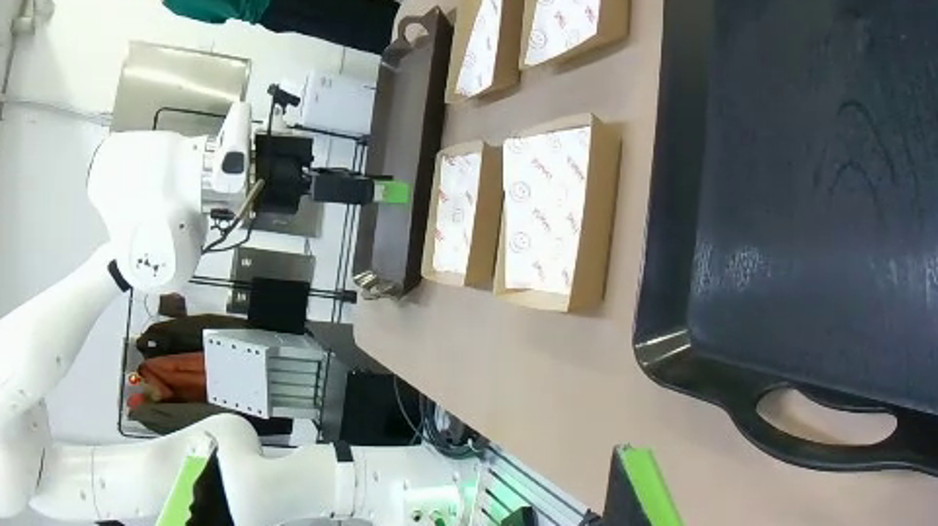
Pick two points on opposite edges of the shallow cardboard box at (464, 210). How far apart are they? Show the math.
True size ≈ 14.6 cm
Endpoints: (455, 285), (473, 142)
Apparent size = √((473 - 455)² + (285 - 142)²) = 144 px
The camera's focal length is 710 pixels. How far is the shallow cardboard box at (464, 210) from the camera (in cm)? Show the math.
Distance = focal length × true size / apparent size = 710 × 14.6 / 144 = 72.0 cm
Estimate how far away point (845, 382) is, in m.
0.281
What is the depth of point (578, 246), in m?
0.500
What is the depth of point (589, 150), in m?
0.500
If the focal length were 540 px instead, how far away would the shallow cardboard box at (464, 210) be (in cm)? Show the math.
Distance = focal length × true size / apparent size = 540 × 14.6 / 144 = 54.8 cm
